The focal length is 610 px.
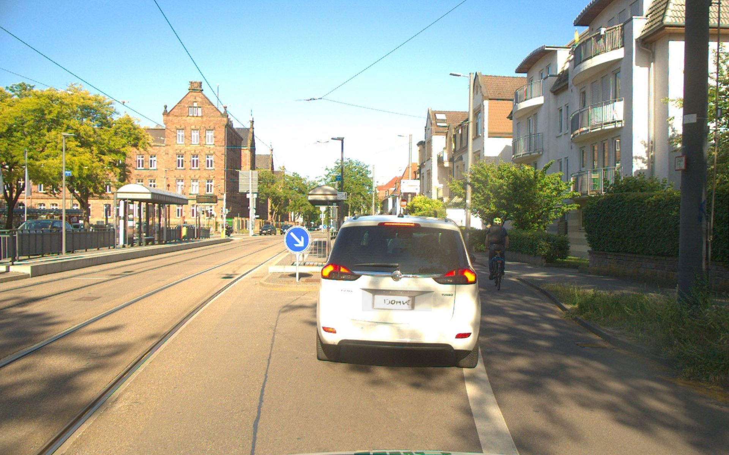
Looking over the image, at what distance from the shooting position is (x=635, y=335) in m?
8.59

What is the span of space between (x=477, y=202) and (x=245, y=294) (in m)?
23.4

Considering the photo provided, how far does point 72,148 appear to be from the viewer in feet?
167

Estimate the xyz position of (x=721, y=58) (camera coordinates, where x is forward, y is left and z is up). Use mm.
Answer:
(8806, -5043, 2268)

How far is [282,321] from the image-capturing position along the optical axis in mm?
9764

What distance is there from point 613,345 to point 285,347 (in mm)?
4534

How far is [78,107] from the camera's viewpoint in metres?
51.9

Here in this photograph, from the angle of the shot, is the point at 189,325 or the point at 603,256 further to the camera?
the point at 603,256

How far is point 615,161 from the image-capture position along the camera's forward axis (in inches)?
1056

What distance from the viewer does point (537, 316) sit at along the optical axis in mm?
11038

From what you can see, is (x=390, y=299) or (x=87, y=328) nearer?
(x=390, y=299)

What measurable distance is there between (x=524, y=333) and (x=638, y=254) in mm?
8662

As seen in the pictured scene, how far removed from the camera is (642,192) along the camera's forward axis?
16.8 metres

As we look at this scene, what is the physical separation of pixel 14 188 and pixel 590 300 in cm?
6233

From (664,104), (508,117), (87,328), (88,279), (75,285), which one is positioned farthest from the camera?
(508,117)

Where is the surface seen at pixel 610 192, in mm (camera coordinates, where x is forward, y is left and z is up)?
(19626, -7692, 973)

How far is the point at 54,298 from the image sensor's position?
12723 mm

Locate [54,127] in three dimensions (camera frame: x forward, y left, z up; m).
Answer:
(53.91, 27.83, 8.12)

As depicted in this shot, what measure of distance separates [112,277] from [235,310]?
330 inches

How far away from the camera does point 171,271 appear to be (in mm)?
19842

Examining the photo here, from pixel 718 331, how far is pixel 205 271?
1597cm

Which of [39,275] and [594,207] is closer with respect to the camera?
[39,275]

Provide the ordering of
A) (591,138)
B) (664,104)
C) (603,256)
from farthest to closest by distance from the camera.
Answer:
(591,138) > (664,104) > (603,256)
